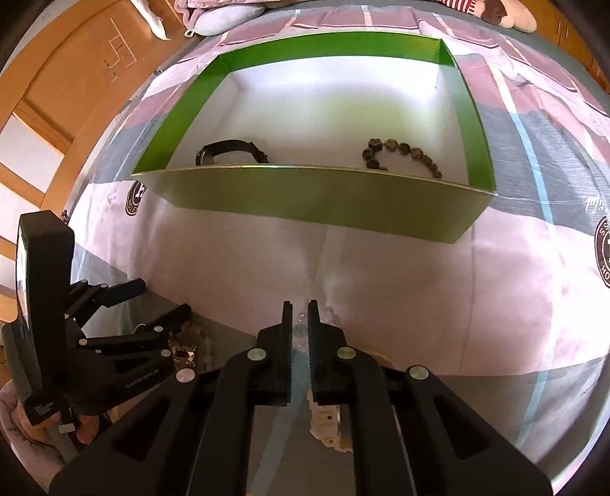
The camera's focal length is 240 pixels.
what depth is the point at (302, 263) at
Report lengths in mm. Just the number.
176
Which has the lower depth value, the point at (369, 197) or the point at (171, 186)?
point at (369, 197)
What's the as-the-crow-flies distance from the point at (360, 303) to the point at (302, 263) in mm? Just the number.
52
